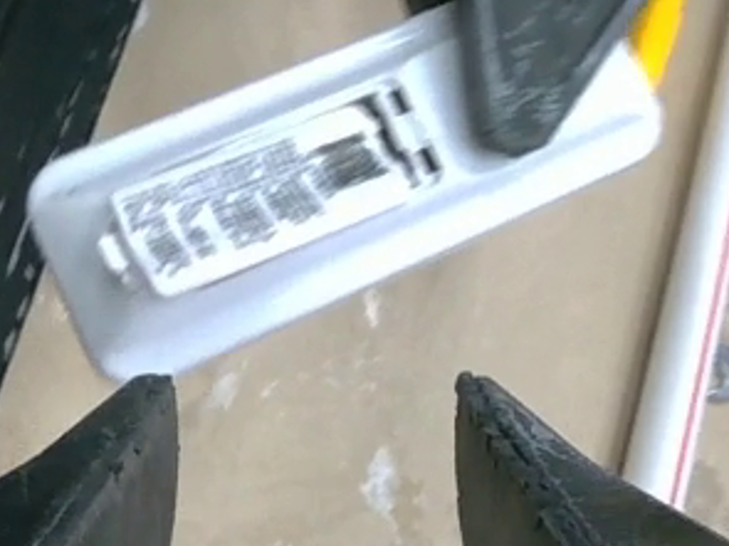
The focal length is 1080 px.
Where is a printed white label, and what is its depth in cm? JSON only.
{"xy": [307, 176], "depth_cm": 21.1}
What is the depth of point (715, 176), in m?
0.476
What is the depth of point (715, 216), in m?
0.467
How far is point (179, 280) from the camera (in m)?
0.198
